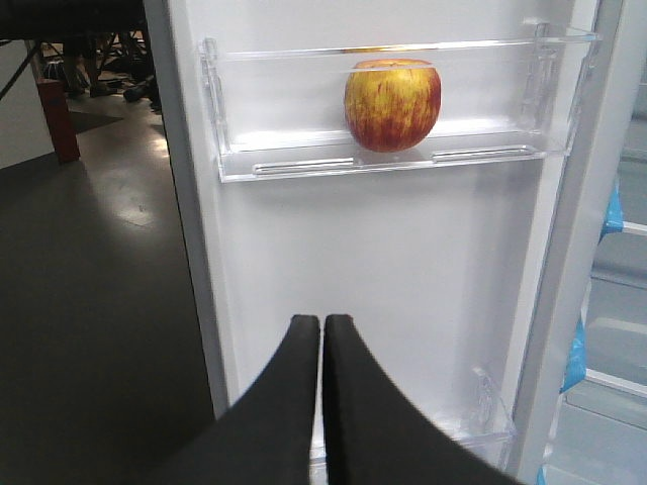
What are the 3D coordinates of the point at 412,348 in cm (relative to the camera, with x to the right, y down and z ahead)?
(10.3, 13.5, 56.3)

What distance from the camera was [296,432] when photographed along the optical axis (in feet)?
0.23

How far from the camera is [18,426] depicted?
137.3 centimetres

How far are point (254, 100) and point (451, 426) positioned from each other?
452 mm

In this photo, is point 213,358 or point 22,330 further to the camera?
point 22,330

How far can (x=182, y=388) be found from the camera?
1556 mm

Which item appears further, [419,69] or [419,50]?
[419,50]

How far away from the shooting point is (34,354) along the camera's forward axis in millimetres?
1619

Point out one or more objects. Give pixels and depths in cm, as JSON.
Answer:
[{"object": "apple", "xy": [392, 105], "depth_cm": 35.0}]

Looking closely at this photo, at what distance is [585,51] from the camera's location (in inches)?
15.72

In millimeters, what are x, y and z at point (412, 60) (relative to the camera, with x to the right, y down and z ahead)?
(69, -127, 377)

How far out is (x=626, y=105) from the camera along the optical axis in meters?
0.41

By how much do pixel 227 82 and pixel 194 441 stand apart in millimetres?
353

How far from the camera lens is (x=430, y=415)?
2.001 feet

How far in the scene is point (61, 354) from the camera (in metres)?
1.64

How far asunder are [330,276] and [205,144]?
0.618 feet

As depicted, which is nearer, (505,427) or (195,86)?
(195,86)

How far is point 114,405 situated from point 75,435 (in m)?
0.12
